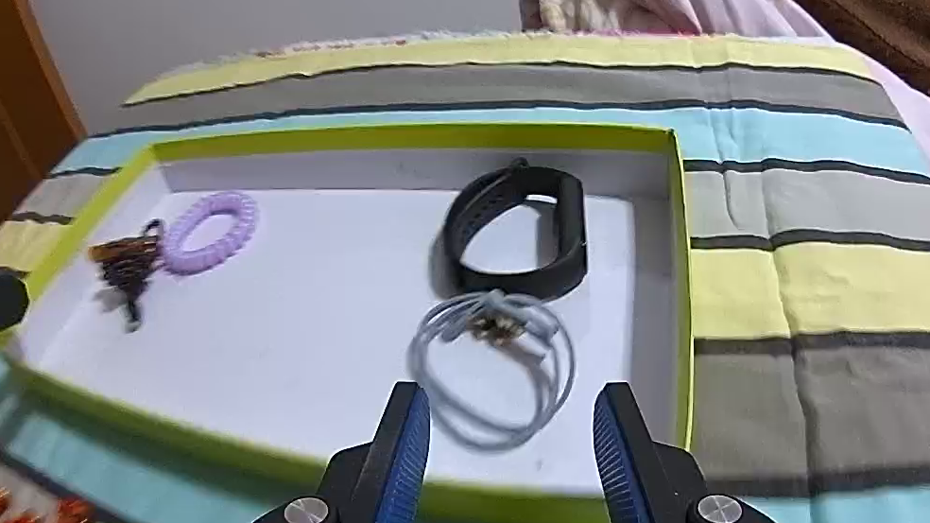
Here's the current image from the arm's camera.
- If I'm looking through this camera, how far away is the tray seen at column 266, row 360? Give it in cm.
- 19.9 centimeters
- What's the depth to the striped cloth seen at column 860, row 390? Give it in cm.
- 15.7 centimeters
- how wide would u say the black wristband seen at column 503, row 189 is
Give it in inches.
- 2.1 inches
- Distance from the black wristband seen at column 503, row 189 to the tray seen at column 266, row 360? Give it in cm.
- 11.4 centimeters
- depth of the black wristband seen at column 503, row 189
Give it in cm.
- 23.4 centimeters
